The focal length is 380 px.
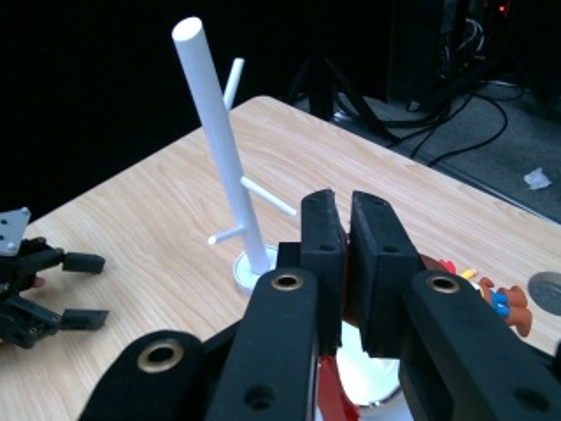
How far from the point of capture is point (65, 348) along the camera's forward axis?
397mm

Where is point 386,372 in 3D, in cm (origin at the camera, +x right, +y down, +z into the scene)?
(8.6, 13.1, 30.1)

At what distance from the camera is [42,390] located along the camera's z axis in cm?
37.0

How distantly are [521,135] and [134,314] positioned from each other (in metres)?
1.570

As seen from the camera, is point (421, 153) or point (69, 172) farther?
point (421, 153)

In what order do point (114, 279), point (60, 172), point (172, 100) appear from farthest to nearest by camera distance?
1. point (172, 100)
2. point (60, 172)
3. point (114, 279)

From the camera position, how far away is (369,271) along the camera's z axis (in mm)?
79

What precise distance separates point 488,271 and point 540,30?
4.546ft

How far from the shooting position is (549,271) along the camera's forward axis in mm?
356

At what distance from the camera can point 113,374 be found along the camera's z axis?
0.056 metres

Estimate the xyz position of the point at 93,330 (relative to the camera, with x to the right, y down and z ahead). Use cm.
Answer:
(-18.6, 12.1, 39.7)

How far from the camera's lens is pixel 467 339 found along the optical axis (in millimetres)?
55

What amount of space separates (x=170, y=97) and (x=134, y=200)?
0.708m

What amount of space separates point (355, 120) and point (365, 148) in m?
1.153

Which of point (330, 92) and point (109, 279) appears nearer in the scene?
point (109, 279)

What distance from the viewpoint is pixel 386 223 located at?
8.8 cm

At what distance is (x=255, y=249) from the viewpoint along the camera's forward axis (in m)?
0.371

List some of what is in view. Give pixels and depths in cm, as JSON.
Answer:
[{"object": "stand", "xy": [214, 132], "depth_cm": 28.0}]
